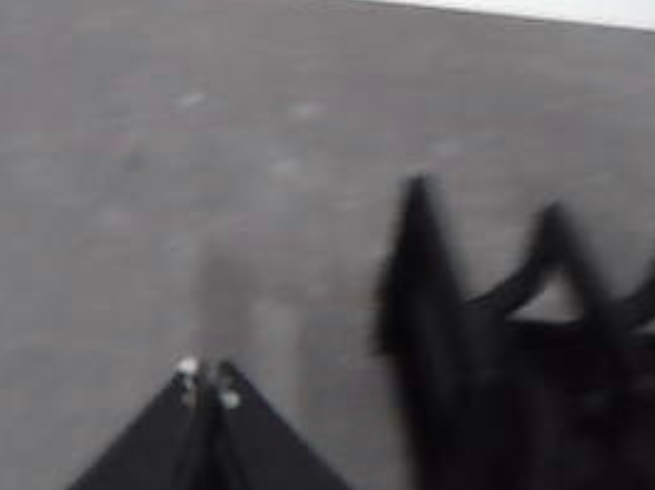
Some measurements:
Input: I want to know how far the spot at (11,422) is from the camera. Report lengths in millimetres. Number only.
Output: 378
Input: the camera and the spot at (478,114) less than 1000 mm apart? Yes or no?
Output: Yes.
Input: quick q: the spot at (18,94) farther from cam than the spot at (257,316)? Yes or no?
Output: Yes.
